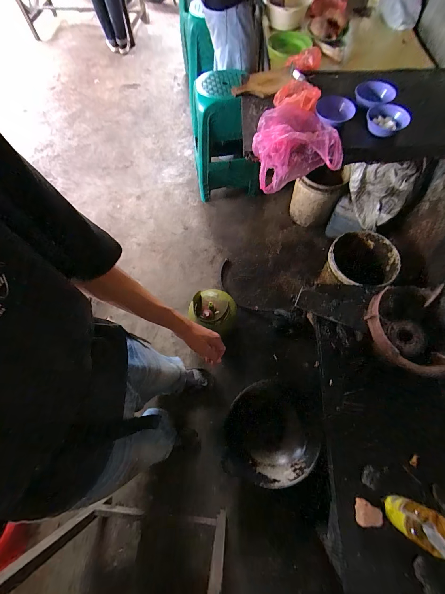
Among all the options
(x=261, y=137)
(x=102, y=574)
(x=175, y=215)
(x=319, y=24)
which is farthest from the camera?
(x=175, y=215)

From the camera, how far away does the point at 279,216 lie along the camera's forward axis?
1790 millimetres

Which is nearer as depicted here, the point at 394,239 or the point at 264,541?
the point at 264,541

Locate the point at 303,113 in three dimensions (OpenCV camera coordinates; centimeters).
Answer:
(31.8, -72.1, 101.7)

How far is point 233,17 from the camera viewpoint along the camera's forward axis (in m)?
1.293

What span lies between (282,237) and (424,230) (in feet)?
2.537

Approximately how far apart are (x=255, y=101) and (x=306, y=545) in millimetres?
1821

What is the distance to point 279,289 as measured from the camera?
5.113ft

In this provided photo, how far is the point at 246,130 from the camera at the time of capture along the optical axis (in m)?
1.121

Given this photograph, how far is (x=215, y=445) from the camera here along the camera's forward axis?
129.1 cm

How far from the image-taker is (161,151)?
2050 millimetres

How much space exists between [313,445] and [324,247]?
1.137 metres

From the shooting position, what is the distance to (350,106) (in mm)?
1021

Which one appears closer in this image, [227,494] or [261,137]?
[261,137]

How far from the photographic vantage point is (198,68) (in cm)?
208.9

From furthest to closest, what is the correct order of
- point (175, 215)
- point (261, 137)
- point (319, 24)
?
point (175, 215)
point (319, 24)
point (261, 137)

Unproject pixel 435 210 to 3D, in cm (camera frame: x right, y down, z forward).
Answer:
(104.6, -42.2, 127.0)

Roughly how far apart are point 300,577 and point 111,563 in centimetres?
75.4

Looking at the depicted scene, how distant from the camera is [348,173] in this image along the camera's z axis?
135.7 cm

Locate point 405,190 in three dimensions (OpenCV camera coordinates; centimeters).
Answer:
(86.5, -50.1, 122.0)

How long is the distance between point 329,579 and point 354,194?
1661 mm

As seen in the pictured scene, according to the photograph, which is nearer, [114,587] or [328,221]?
[114,587]

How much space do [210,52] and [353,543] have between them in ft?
9.077
